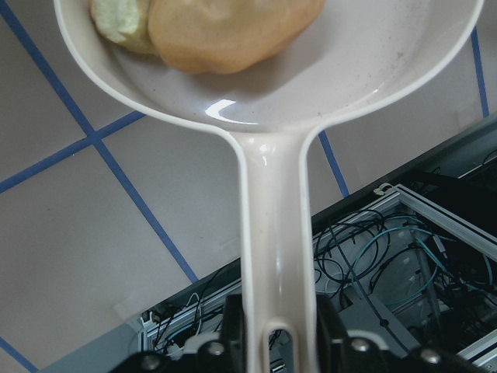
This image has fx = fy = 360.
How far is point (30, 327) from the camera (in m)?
0.493
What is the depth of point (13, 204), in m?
0.421
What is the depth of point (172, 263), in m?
0.511
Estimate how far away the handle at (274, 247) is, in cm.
14.9
